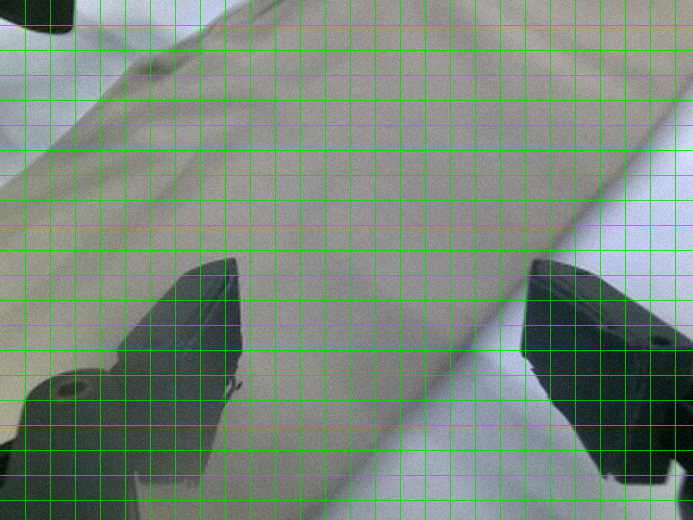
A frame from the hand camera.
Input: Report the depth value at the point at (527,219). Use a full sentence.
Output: The depth at the point at (527,219) is 154 millimeters.
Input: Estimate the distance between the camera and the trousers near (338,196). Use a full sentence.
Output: The estimated depth of the trousers near (338,196) from the camera is 170 millimeters.
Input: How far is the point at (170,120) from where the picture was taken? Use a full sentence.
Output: Seen from the camera, the point at (170,120) lies at a depth of 202 millimeters.
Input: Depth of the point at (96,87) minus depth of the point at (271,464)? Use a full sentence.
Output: With the point at (271,464) set to zero depth, the point at (96,87) sits at 99 millimeters.
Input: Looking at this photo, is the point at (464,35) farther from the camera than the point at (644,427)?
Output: yes
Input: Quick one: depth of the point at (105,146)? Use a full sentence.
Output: By my estimate, the point at (105,146) is 202 millimeters from the camera.
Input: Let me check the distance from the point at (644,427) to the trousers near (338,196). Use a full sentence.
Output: As the crow flies, the point at (644,427) to the trousers near (338,196) is 122 millimeters.
